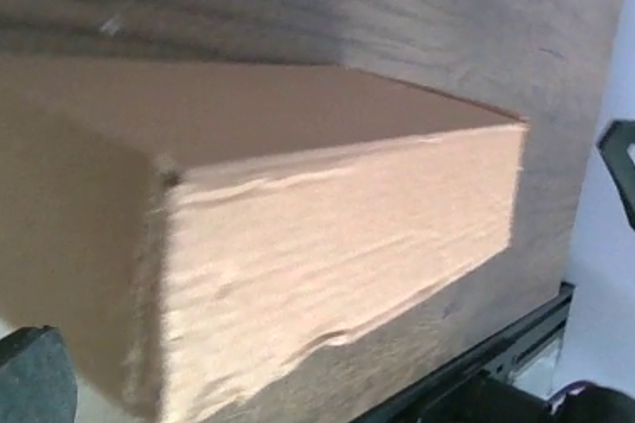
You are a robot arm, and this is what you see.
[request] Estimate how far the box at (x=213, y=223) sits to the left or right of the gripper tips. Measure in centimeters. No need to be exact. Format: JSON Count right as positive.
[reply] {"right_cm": -3}
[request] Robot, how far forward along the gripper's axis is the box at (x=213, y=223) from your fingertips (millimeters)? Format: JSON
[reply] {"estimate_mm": 31}
